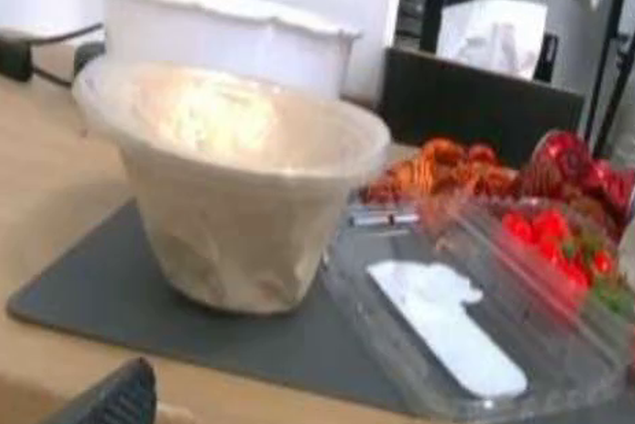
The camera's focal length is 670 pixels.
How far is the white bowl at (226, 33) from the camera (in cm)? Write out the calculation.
Real size ≈ 18.5 cm
Edge pixels: (105, 12), (349, 56)
Size in the image = √((349 − 105)² + (56 − 12)²) = 248 px
Distance from the camera = focal length × real size ÷ size in the image = 670 × 18.5 ÷ 248 = 50.0 cm
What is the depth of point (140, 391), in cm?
10.5
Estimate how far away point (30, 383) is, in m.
0.23
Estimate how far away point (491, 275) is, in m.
0.38
